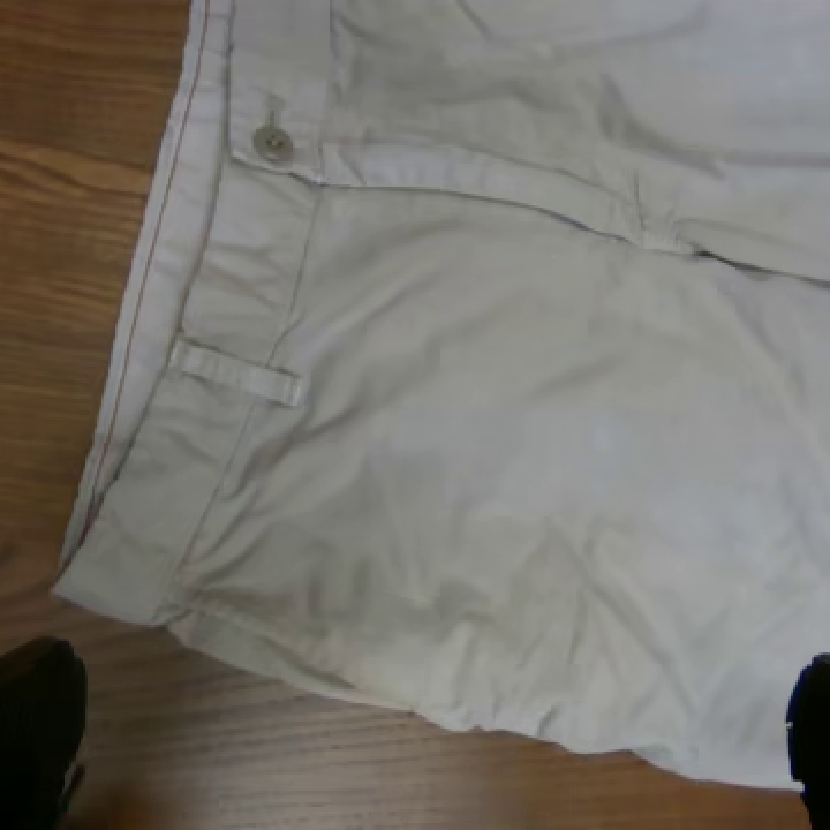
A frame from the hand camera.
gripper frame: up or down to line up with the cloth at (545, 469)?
It's down in the gripper's frame.
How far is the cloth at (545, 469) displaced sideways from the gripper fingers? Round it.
It's 5 cm to the right.
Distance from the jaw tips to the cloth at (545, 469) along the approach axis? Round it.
I'd say 23 cm.
